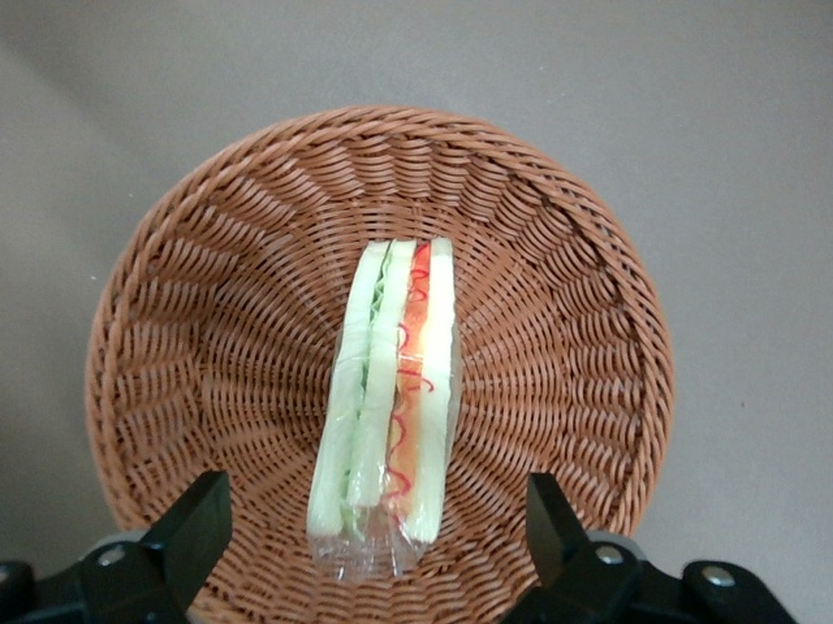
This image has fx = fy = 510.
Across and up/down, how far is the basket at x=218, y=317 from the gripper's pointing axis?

left 4.0 inches and up 1.2 inches

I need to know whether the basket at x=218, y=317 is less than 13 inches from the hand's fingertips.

yes

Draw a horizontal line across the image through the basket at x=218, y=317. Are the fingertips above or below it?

below

